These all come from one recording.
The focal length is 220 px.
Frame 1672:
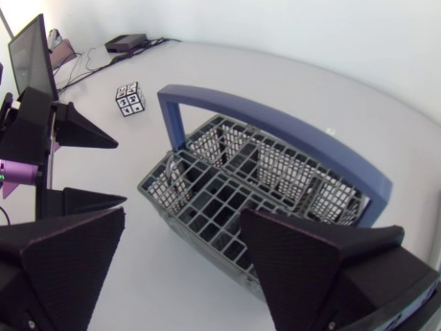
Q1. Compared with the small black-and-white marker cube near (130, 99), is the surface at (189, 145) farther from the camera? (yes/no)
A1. no

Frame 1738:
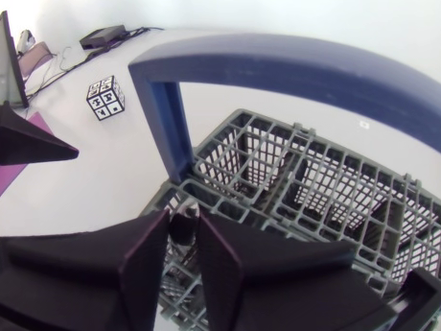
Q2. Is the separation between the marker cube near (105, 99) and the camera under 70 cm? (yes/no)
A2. yes

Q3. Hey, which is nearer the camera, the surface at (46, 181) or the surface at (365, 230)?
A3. surface at (365, 230)

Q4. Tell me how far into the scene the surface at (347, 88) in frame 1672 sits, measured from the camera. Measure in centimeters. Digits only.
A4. 49.6

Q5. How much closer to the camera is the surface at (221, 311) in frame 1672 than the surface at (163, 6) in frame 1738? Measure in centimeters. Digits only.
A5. 36.8

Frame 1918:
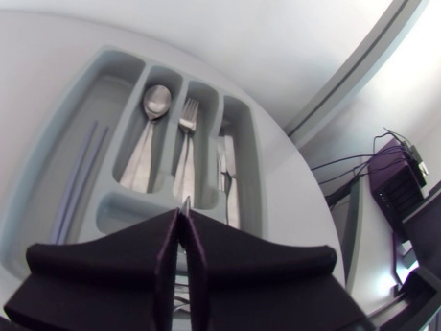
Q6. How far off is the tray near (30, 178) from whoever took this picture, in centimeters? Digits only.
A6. 15.3

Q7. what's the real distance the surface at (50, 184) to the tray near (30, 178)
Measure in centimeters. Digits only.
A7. 3.5

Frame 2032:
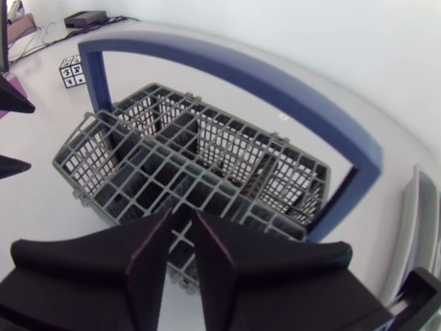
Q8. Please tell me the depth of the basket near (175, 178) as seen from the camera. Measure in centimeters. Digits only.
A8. 15.6

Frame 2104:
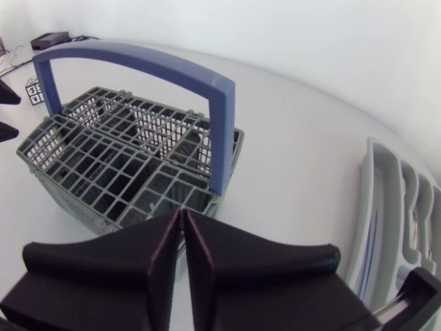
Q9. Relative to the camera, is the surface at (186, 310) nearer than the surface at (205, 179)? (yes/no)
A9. no

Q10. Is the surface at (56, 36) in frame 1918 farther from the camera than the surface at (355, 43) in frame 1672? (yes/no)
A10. no

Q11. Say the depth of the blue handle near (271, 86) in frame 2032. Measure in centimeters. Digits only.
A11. 7.7

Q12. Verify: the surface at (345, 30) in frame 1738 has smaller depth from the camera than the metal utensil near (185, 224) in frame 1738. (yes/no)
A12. no

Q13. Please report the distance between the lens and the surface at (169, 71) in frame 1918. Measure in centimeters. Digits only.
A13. 32.7

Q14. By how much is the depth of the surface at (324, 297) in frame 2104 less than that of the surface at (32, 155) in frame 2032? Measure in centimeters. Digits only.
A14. 25.0

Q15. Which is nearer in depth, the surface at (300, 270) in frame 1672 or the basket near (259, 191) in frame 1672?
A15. surface at (300, 270) in frame 1672

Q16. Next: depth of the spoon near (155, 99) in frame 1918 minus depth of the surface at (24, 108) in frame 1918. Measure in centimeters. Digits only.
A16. 11.4

